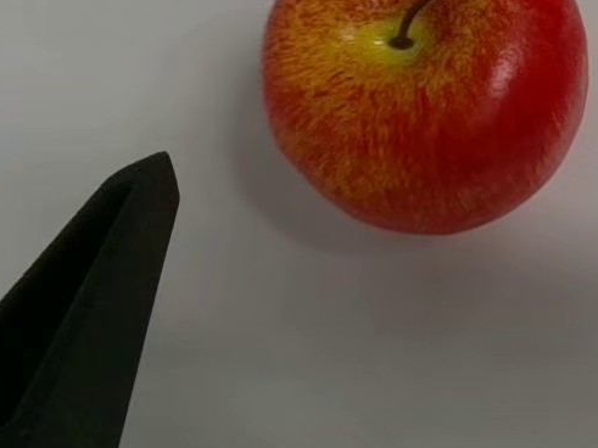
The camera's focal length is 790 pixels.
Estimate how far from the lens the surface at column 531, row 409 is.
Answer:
20.9cm
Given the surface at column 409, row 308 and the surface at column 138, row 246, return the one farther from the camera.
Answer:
The surface at column 409, row 308
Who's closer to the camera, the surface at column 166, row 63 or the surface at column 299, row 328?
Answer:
The surface at column 299, row 328
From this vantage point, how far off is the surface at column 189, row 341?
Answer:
24.7cm
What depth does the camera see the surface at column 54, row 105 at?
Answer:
28.3cm
